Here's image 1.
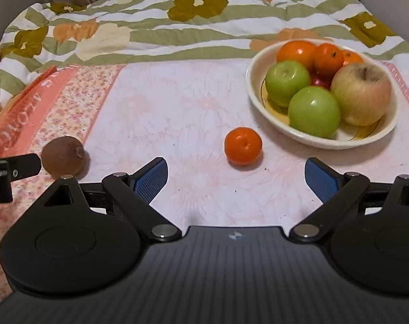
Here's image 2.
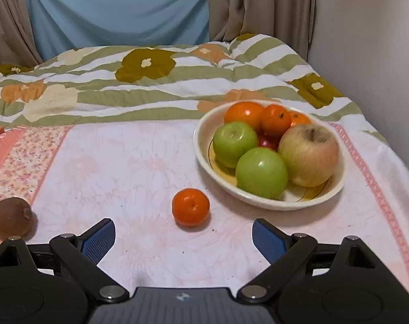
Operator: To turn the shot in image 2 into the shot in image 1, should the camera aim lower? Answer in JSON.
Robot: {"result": "yes"}
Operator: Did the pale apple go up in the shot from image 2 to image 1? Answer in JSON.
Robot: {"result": "yes"}
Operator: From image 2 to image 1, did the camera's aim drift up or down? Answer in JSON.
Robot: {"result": "down"}
